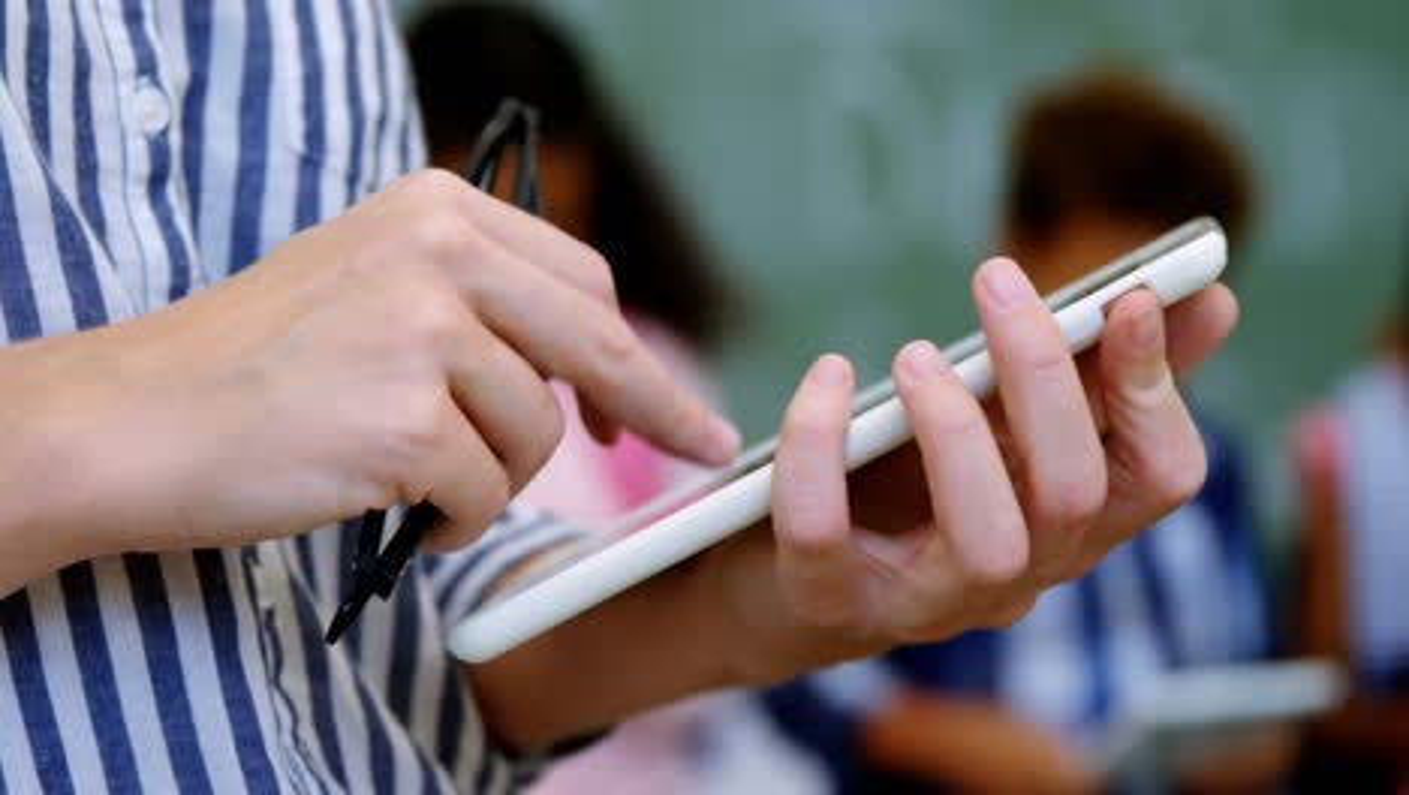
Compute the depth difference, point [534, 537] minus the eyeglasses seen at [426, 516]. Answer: By about 17.9 centimetres.
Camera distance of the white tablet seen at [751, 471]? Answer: 96.5 centimetres.
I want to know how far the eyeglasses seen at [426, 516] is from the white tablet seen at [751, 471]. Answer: Estimated: 10.4 centimetres.
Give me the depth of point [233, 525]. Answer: I'd estimate 85.7 centimetres.
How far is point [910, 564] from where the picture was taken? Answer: I'd estimate 98.0 centimetres.
